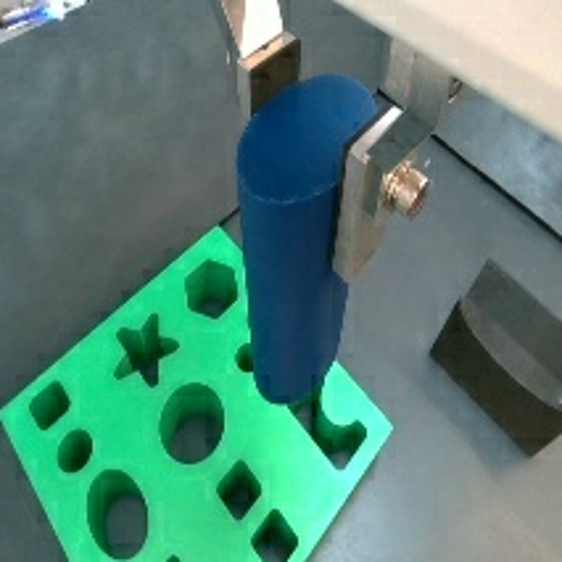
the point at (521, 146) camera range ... 20.8 inches.
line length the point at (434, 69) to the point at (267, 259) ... 2.5 inches.
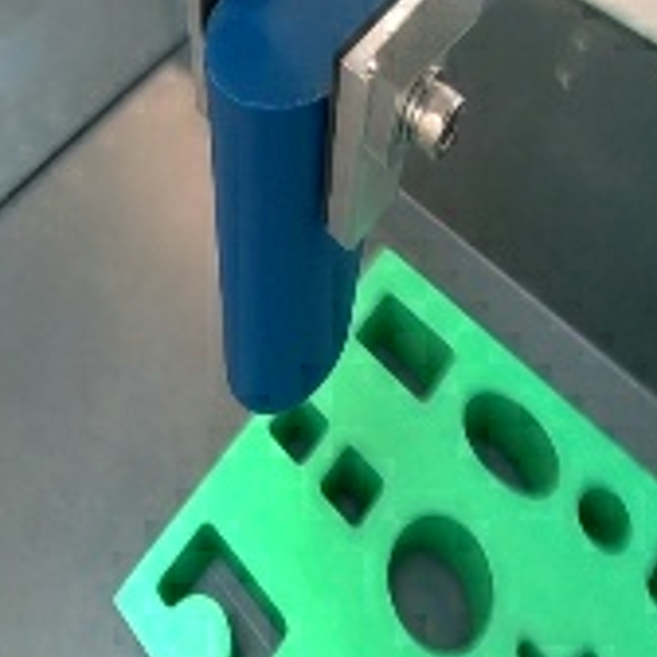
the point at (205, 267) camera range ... 18.1 inches.
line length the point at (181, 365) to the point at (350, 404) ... 5.2 inches.
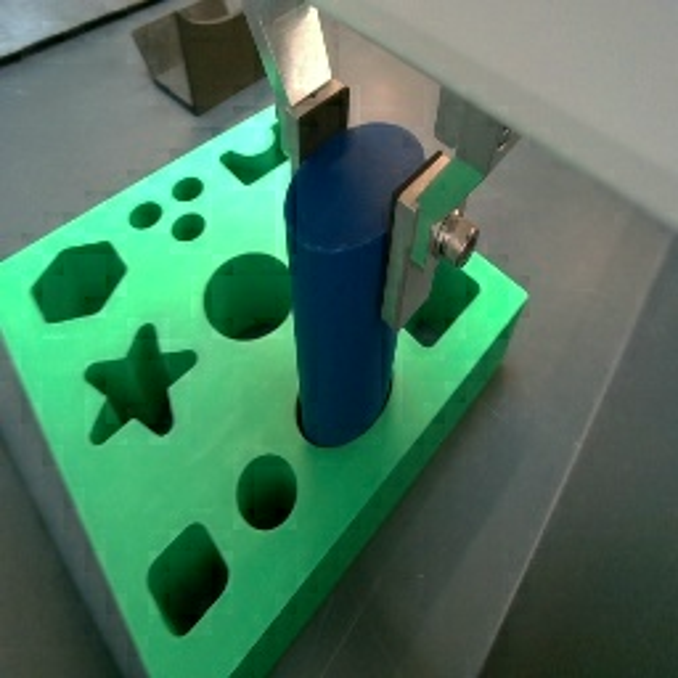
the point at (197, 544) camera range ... 7.3 inches.
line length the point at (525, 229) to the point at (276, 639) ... 12.2 inches.
